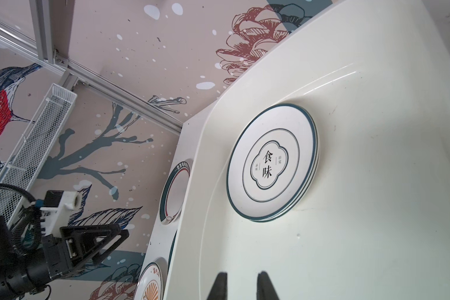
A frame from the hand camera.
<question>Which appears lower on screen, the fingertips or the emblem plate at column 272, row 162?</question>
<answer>The fingertips.</answer>
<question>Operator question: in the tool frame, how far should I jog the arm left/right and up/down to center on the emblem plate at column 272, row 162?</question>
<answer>2.1 inches right, 1.7 inches down.</answer>
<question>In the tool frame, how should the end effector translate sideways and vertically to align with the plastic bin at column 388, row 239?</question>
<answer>5.5 inches right, 2.1 inches down.</answer>
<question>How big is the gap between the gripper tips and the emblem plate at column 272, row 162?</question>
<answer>9.1 inches.</answer>
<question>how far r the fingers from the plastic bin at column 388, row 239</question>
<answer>6.6 inches.</answer>
